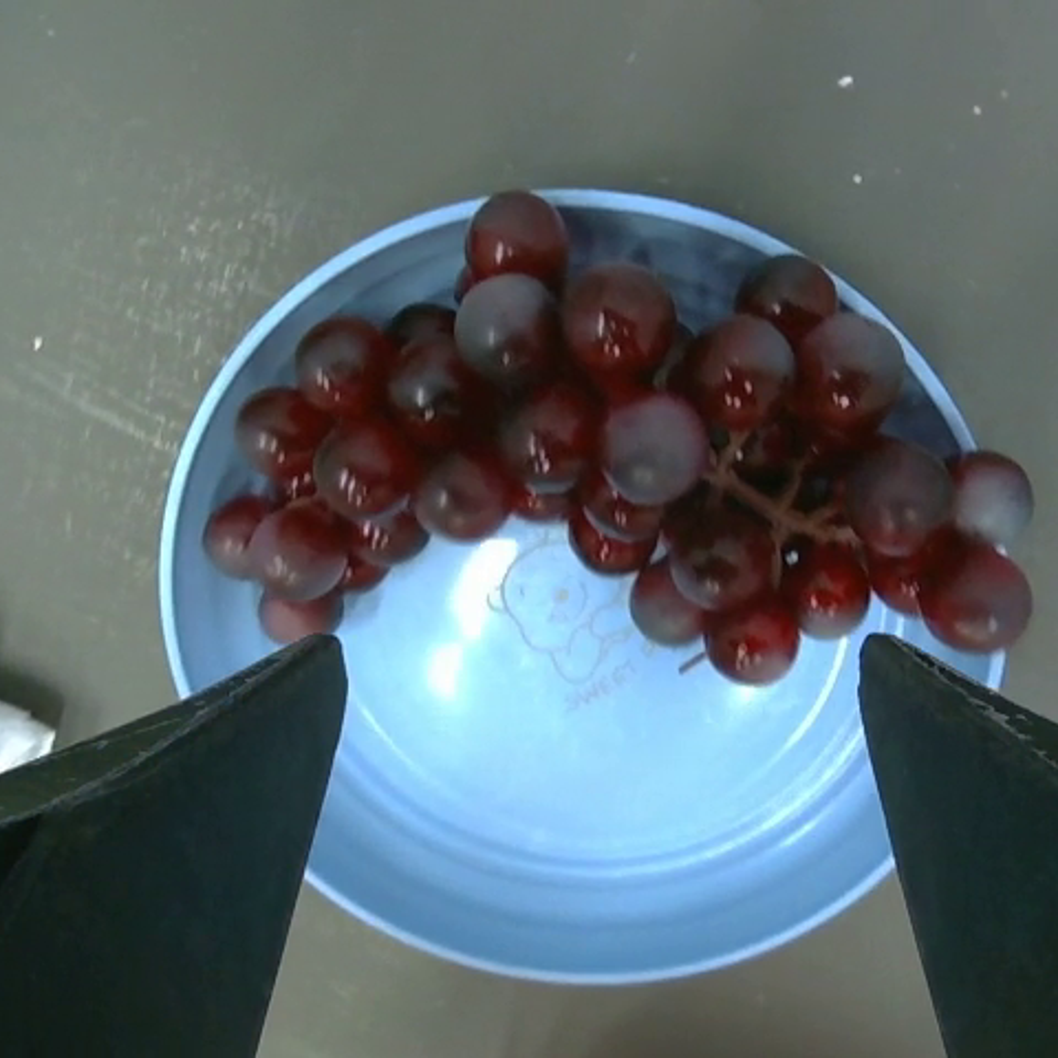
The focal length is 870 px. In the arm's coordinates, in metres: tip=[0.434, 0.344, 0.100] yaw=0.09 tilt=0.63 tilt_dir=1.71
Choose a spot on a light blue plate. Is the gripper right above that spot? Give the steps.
Light blue plate: at (556, 805)
Spot straight below the gripper: (610, 580)
Gap right in the picture ≈ -0.017 m
Gap up in the picture ≈ -0.077 m
Picture right, in the arm's axes = (cos(yaw), sin(yaw)) = (cos(0.09), sin(0.09)) = (0.996, 0.090)
Picture up, in the arm's axes = (-sin(yaw), cos(yaw)) = (-0.090, 0.996)
Move = gap right × picture right + gap up × picture up = -0.017 × (0.996, 0.090) + (-0.077) × (-0.090, 0.996) = (-0.010, -0.078) m
Target = tip + move = (0.434, 0.344) + (-0.010, -0.078) = (0.424, 0.266) m
Distance to move = √((-0.010)² + (-0.078)²) = 0.079 m
Lined up (within 0.02 m)? 0.079 ≥ 0.02, so no
